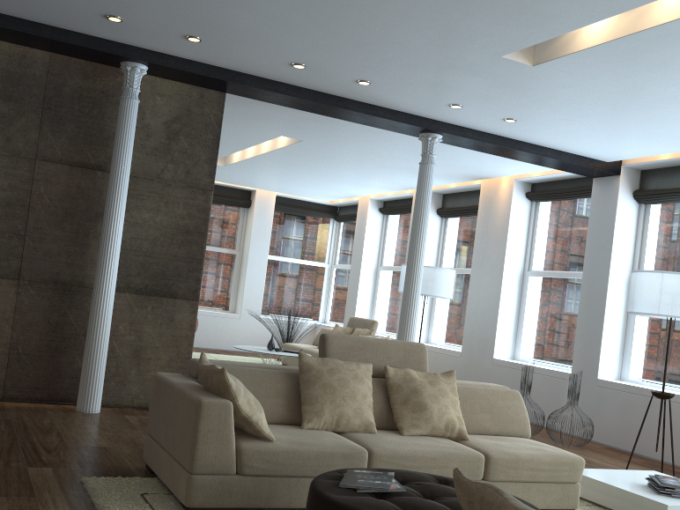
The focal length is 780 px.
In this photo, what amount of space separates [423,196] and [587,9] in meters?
3.27

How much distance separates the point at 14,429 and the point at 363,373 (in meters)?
2.47

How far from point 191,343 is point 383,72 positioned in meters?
2.88

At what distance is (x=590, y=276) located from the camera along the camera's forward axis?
8.82 metres

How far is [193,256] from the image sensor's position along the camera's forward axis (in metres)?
6.95

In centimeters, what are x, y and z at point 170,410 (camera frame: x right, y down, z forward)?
(-94, 86, 426)

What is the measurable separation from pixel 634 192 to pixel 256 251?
746 cm

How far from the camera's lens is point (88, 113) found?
6.54 meters

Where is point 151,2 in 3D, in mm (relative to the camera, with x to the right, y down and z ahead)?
(-1268, -1703, 5247)

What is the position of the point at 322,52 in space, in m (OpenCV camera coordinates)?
(-0.13, -1.52, 5.91)

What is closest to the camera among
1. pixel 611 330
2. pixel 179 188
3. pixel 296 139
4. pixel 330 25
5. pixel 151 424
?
pixel 151 424

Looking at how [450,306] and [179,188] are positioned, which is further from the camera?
[450,306]

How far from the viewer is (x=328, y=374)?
4.69 metres

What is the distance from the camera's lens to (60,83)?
6.44 metres

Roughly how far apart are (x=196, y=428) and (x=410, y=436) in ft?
4.90

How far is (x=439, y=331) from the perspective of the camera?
11.8m

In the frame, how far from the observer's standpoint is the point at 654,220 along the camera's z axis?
8613 mm

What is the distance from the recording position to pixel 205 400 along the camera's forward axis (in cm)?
386

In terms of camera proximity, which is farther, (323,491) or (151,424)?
(151,424)

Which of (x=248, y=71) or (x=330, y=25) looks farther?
(x=248, y=71)

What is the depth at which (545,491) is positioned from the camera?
4.82m

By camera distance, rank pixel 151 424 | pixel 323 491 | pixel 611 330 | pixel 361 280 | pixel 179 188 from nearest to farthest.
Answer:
pixel 323 491, pixel 151 424, pixel 179 188, pixel 611 330, pixel 361 280

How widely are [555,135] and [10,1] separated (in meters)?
4.95
